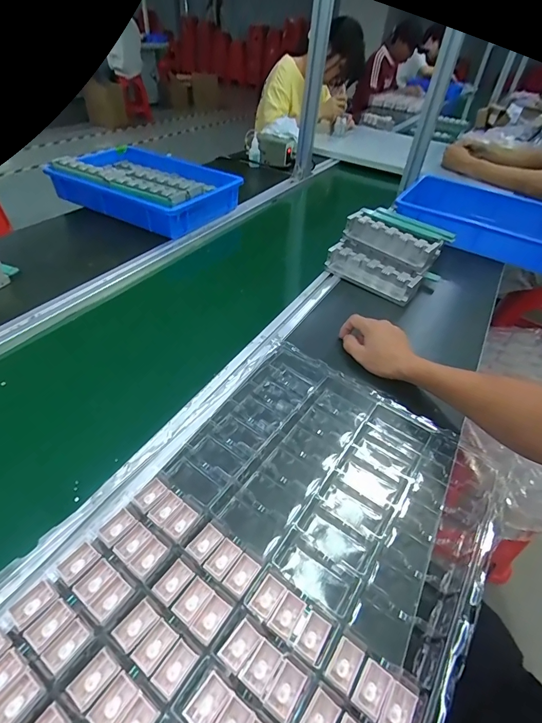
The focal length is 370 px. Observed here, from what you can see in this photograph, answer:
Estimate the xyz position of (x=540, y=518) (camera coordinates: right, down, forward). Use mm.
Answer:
(454, 264, 622)

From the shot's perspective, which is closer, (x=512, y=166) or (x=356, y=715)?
(x=356, y=715)

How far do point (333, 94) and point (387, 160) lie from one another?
0.490 meters

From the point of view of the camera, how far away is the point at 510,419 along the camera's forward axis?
16.43 inches

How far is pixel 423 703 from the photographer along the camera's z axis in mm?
289

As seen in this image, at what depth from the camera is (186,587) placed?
13.48 inches

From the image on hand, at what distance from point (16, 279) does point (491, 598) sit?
5.732ft

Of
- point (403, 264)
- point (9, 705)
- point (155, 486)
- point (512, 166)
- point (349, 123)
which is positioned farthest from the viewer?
point (349, 123)

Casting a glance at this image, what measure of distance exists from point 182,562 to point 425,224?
0.880 m

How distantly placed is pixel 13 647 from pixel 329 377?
0.427m

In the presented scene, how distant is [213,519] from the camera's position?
0.378 meters

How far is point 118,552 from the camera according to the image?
14.03 inches

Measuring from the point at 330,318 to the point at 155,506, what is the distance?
635 millimetres

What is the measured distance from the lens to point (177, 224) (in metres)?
0.843

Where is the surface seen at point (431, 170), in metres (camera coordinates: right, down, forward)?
(0.668, -0.796, 1.538)

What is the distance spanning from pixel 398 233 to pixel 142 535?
0.697 meters

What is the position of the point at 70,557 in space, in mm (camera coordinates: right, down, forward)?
(-189, 185, 348)

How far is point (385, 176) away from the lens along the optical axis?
4.602 ft

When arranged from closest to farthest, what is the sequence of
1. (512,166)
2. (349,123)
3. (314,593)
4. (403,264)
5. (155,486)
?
(314,593), (155,486), (403,264), (512,166), (349,123)

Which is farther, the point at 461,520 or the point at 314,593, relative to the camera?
the point at 461,520

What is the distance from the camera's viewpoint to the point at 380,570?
37.8 cm

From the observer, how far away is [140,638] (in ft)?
1.024

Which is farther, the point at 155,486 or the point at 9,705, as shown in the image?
the point at 155,486
